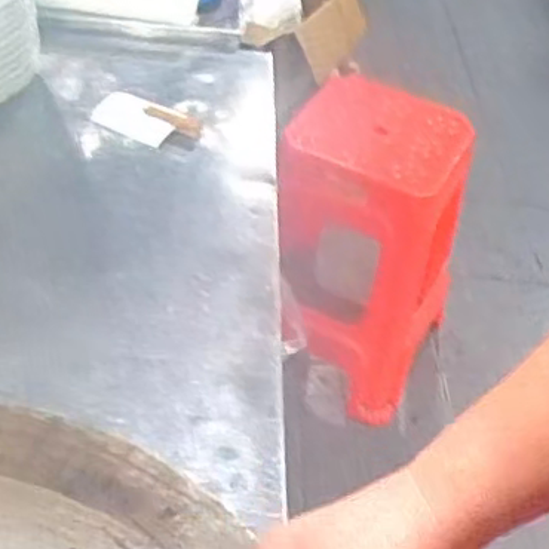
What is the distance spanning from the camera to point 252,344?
673 millimetres

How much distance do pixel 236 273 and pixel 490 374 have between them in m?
1.570

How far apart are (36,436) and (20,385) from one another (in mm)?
142

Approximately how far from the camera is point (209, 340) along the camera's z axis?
2.223 ft

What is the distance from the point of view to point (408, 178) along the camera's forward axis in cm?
149.5

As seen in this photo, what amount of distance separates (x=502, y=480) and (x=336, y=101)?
1368 mm

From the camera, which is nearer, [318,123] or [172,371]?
[172,371]

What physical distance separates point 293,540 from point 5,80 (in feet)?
2.310

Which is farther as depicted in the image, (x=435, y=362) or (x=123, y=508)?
(x=435, y=362)

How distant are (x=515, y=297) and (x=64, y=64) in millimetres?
1510

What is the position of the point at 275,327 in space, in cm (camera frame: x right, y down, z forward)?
(0.0, 4.2, 68.4)

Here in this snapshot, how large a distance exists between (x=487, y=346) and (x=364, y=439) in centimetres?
53.4

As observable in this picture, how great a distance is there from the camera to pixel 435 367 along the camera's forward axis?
1893mm

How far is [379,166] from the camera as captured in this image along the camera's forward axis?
148.6 cm

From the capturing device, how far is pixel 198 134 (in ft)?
2.965

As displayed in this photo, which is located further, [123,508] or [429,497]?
[123,508]

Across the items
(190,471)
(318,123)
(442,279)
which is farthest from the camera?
(442,279)

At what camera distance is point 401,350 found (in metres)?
1.812

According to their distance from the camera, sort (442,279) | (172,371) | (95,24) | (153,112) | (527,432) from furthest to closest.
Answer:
(442,279) → (95,24) → (153,112) → (172,371) → (527,432)

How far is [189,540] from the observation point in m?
0.450

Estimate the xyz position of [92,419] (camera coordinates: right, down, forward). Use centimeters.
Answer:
(-13.1, 10.4, 60.9)

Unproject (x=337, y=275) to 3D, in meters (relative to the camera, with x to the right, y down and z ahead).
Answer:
(0.123, 0.004, 1.707)

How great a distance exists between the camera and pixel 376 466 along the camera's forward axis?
1807 millimetres
